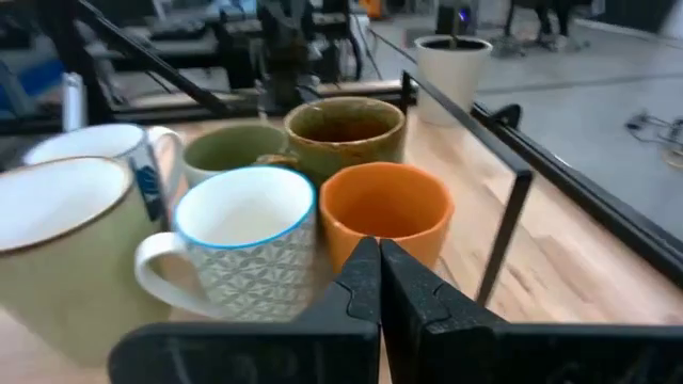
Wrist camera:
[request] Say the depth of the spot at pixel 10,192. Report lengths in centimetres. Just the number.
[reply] 21.7
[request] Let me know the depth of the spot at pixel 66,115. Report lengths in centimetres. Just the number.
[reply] 60.1
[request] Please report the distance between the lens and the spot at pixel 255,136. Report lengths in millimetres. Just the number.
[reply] 356
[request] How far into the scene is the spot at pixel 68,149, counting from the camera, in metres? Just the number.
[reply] 0.290
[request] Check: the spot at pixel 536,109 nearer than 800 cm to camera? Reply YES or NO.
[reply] YES.
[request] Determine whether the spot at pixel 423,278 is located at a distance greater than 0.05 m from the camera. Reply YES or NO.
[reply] YES.
